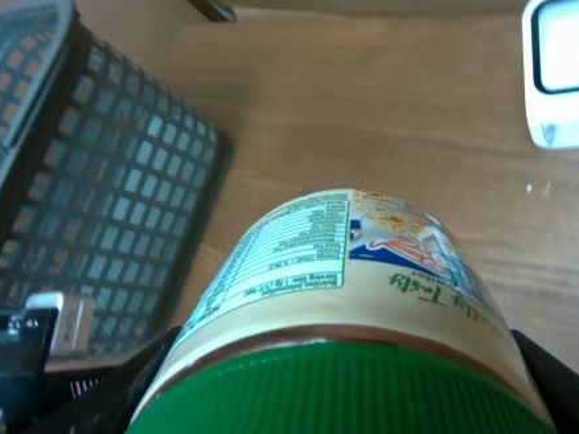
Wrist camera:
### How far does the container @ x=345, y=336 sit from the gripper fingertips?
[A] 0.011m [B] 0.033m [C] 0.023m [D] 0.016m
[B]

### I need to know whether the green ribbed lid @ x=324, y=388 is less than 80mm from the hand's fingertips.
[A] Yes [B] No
[A]

